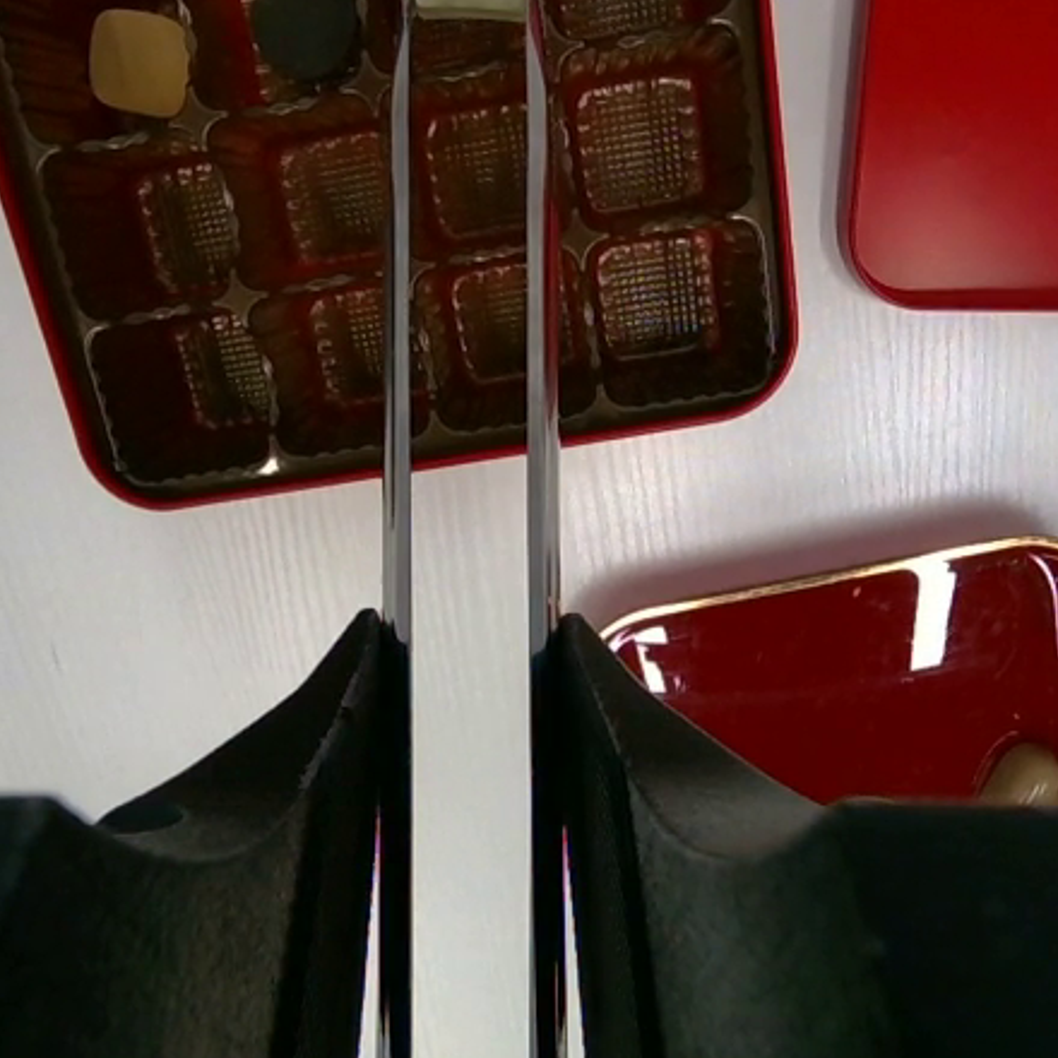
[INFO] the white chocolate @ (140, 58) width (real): 0.026 meters
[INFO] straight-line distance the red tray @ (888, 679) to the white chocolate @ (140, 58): 0.289 meters
